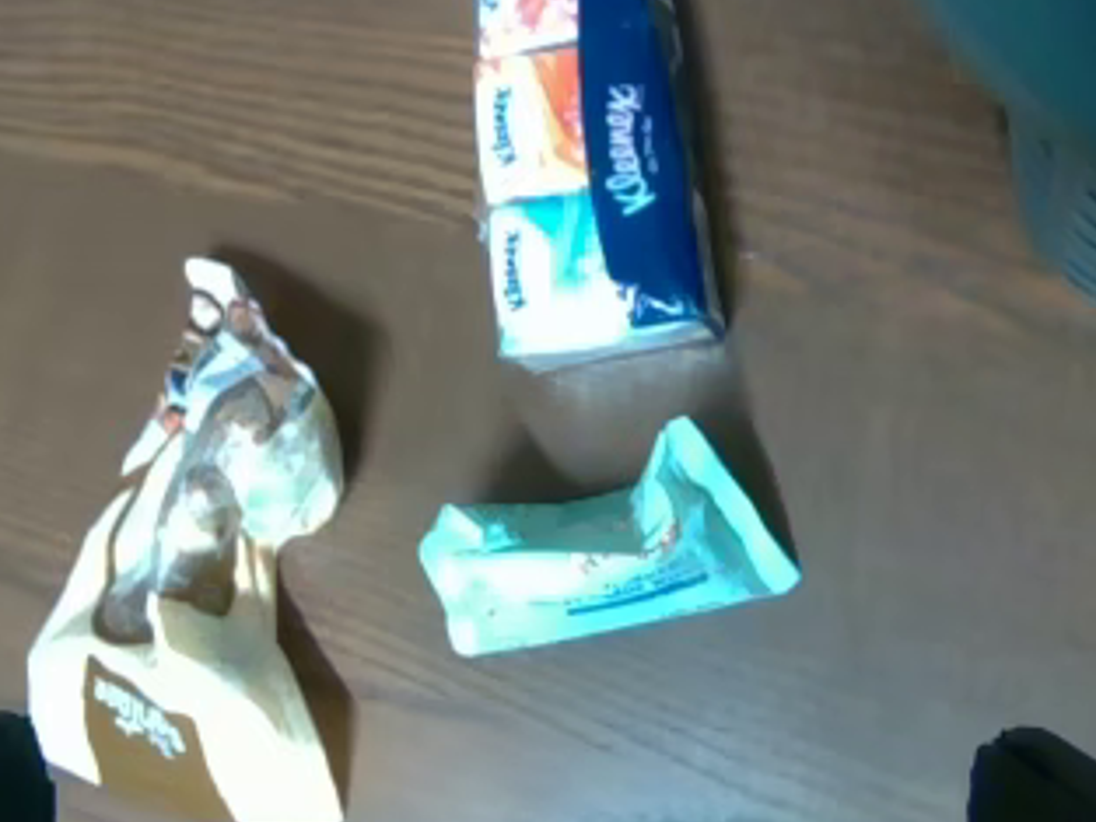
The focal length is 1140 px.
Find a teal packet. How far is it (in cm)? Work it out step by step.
Location: (646, 554)
Endpoints: (447, 610), (746, 500)
Size in the image = √((746 − 447)² + (610 − 500)²) = 319 px
Physical size ≈ 11.2 cm
Distance from the camera = focal length × physical size / size in the image = 1140 × 11.2 / 319 = 40.0 cm
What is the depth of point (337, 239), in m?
0.481
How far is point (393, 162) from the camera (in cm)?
47.8
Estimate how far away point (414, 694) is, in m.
0.443
